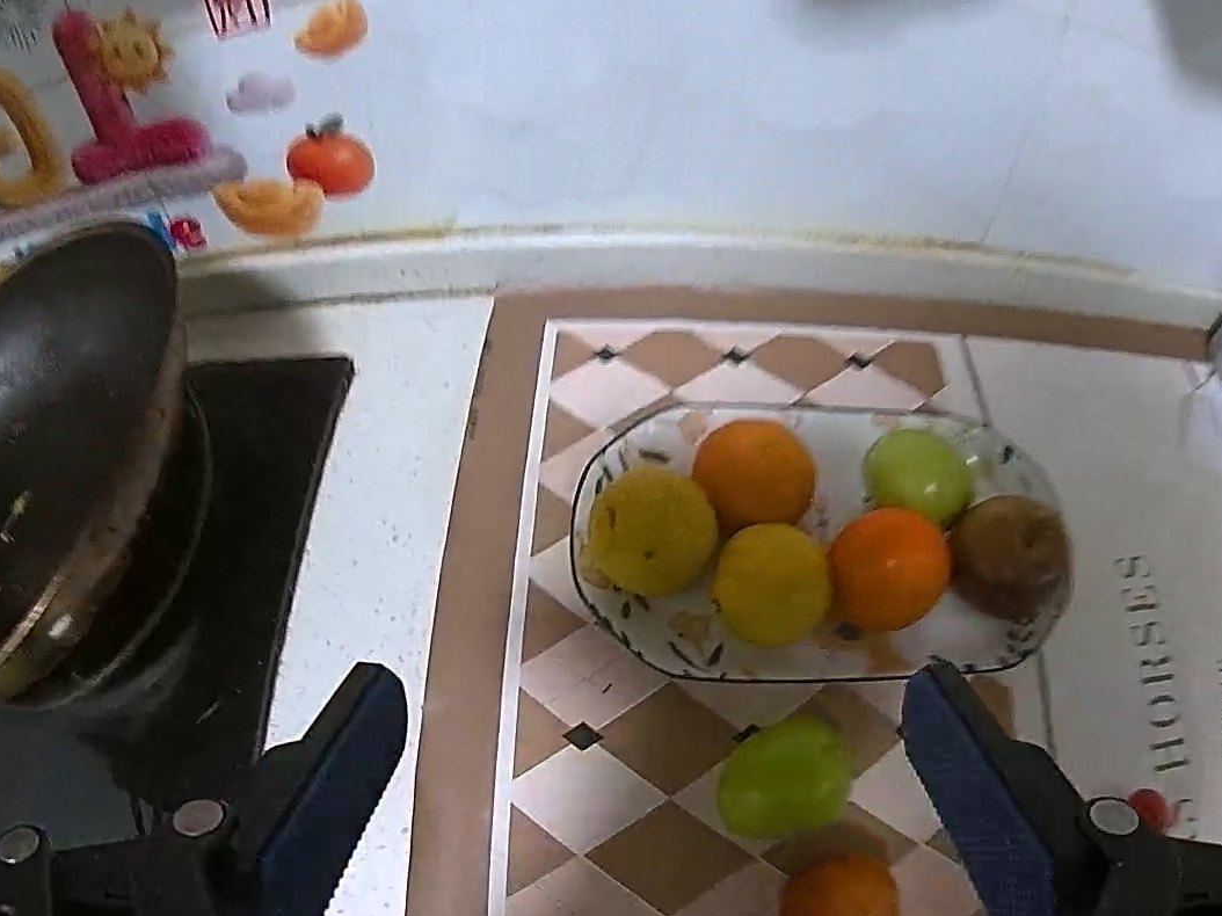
**Question:** narrower than 3.4 inches, the yellow lemon near (771, 593)? Yes or no?
**Answer:** yes

**Question:** Guess how far the black cooktop is from the lens. Answer in a sentence.
**Answer:** It's about 11.5 inches away.

**Question:** how far away is the green fruit near (784, 780) from the black cooktop near (88, 776)
Tell me briefly.
**Answer:** 15.3 inches or so.

